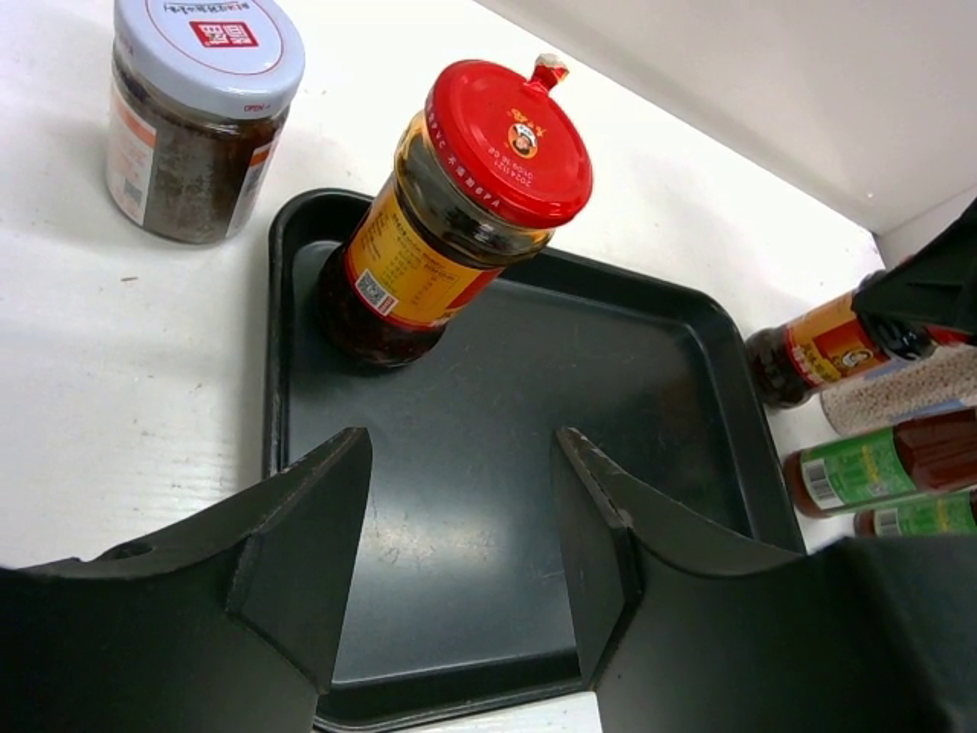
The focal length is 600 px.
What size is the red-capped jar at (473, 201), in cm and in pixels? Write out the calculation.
True size ≈ 15.1 cm
Endpoints: (374, 364), (559, 62)
Size in the image = √((559 - 374)² + (364 - 62)²) = 354 px
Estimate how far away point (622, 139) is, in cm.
51.6
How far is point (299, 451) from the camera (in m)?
0.26
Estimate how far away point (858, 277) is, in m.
0.68
